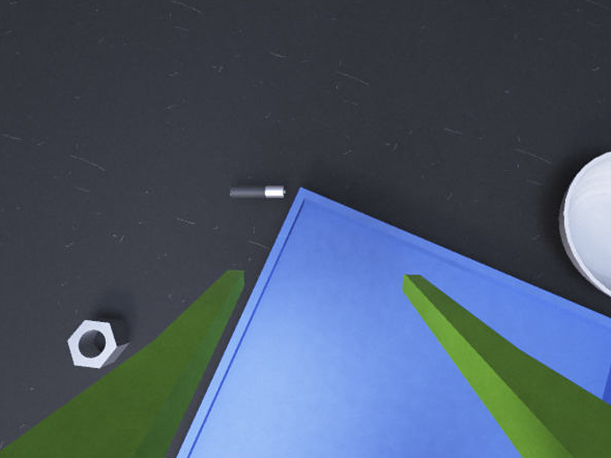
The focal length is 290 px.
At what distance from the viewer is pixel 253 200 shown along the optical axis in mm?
253

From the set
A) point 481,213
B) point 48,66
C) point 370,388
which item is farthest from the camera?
point 48,66

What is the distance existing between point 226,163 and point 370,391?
221 mm

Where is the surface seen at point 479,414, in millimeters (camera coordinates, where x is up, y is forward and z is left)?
(-142, 221, -133)

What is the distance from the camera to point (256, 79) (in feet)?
0.898

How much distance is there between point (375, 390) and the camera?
0.223 meters

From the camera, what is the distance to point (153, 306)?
236 mm

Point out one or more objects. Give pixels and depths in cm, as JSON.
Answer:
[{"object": "bowl", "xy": [604, 224], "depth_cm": 24.8}, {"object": "battery", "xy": [257, 191], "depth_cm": 24.4}, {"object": "nut", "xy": [87, 345], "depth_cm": 22.3}, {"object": "tray", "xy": [377, 366], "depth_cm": 22.6}]

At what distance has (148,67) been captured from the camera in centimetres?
27.5

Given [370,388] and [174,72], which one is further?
[174,72]

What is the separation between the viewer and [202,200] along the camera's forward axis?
9.94 inches

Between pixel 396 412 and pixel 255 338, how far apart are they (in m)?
0.122

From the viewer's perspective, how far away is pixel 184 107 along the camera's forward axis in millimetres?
268

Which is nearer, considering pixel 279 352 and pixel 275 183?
pixel 279 352

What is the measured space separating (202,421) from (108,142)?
242mm

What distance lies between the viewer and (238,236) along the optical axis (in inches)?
9.73

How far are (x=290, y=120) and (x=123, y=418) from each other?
251mm

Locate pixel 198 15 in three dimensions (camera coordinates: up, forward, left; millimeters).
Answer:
(204, 286, 103)
